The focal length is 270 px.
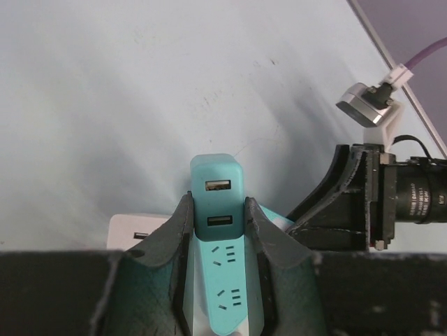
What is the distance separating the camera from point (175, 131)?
0.968ft

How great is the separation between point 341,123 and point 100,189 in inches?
12.17

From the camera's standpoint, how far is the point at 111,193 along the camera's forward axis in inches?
10.51

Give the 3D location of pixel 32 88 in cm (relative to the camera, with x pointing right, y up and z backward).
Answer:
(-18.1, 7.6, -25.2)

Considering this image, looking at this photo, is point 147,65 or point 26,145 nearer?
point 26,145

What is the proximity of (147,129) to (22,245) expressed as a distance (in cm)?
15.3

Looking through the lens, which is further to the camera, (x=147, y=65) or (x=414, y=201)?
(x=147, y=65)

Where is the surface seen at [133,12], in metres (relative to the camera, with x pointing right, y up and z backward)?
(-0.099, 0.169, -0.290)

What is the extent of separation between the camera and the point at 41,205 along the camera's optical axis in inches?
9.67

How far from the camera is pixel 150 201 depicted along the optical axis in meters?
0.278

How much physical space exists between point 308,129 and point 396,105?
114 mm

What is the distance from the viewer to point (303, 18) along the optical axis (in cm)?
36.6

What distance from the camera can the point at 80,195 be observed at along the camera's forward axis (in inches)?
10.13

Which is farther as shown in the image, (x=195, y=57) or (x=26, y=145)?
(x=195, y=57)

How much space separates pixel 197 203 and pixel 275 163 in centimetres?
20.8

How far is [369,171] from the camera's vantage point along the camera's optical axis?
0.234 m

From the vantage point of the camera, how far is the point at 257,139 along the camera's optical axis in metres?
0.326

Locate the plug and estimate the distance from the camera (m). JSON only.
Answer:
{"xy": [218, 178], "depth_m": 0.136}
